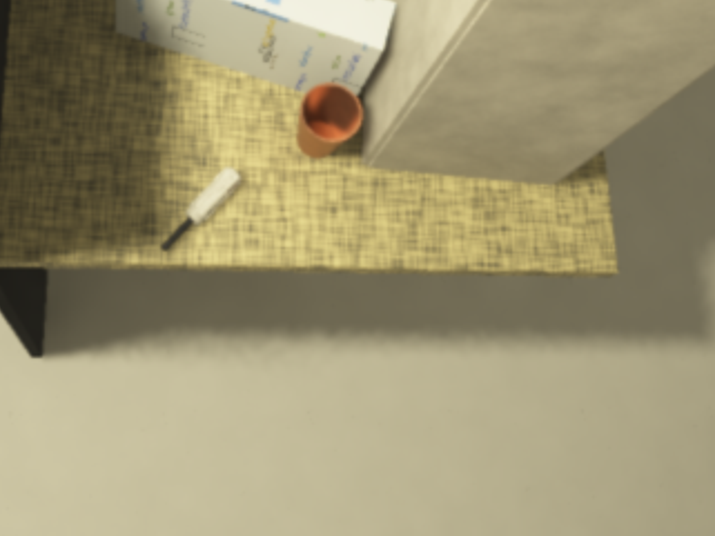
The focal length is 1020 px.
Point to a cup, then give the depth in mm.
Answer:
[328,118], 1228 mm

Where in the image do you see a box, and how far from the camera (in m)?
[246, 10], 1.077 m

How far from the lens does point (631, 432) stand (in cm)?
205.7

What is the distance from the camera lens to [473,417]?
1.996m

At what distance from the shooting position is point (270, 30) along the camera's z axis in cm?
110.7

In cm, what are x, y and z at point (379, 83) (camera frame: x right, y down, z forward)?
(2.6, -21.4, 117.5)

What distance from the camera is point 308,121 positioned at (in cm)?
123.0

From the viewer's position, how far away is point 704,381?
2.113m

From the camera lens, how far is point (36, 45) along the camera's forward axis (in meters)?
1.187

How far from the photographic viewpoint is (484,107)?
1042mm

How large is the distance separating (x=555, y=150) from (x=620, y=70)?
0.737 ft

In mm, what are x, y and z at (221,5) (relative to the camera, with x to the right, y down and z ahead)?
(-147, -283, 1081)

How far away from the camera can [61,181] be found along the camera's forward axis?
1.160m
